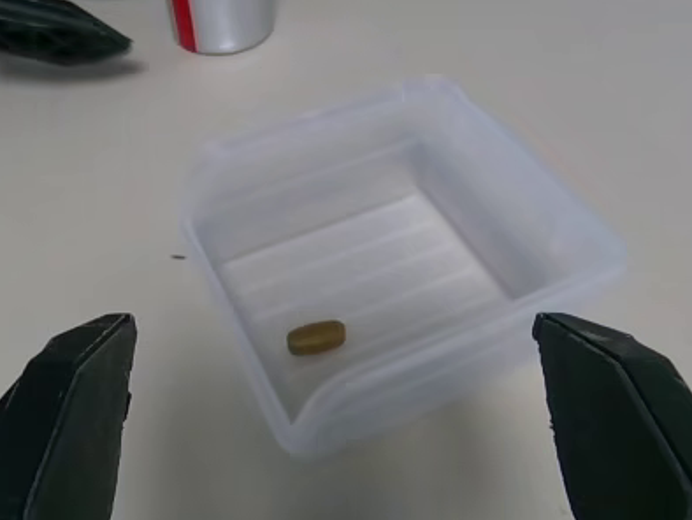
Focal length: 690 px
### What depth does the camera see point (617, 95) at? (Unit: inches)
11.9 in

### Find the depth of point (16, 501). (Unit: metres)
0.071 m

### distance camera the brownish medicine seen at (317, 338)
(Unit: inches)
8.2 in

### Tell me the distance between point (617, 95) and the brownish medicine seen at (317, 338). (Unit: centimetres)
17.8 cm

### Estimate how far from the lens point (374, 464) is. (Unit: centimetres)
19.2 cm

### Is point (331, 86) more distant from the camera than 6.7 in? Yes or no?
Yes

